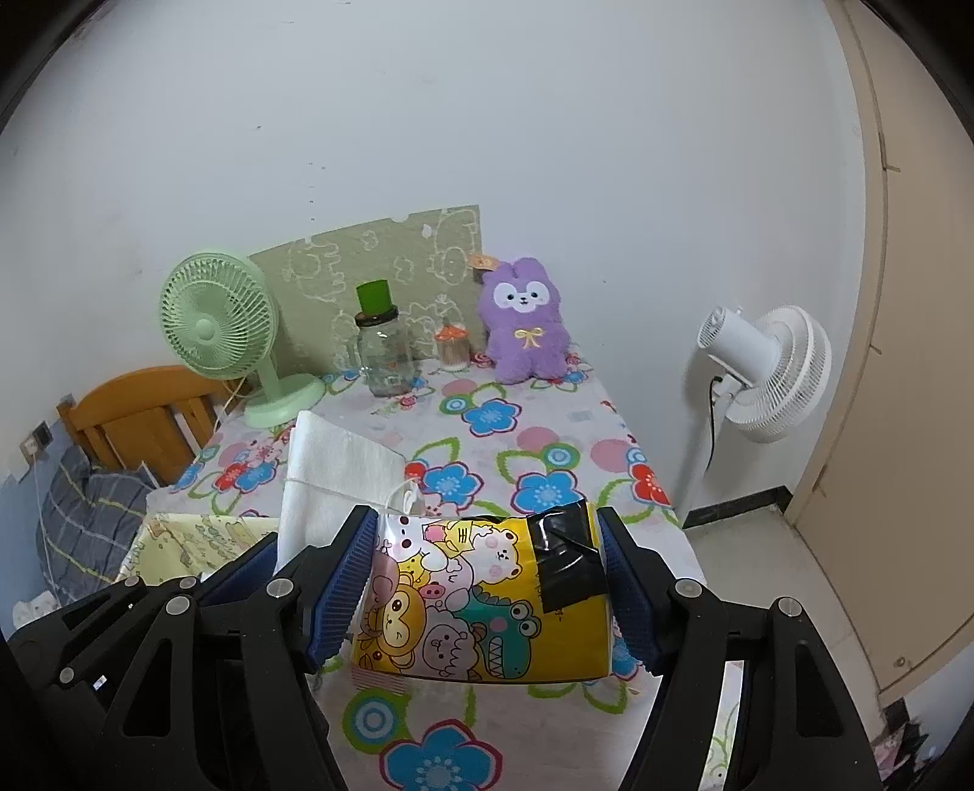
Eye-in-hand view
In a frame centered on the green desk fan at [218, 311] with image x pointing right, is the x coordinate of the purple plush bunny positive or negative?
Positive
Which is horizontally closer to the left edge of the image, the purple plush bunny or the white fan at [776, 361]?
The purple plush bunny
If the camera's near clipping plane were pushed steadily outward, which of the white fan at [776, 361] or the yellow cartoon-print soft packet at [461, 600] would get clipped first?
The yellow cartoon-print soft packet
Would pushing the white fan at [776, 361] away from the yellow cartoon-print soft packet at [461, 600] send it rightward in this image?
Yes
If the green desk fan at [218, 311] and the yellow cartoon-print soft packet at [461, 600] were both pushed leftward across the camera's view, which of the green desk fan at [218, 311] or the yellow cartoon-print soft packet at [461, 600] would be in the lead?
The green desk fan
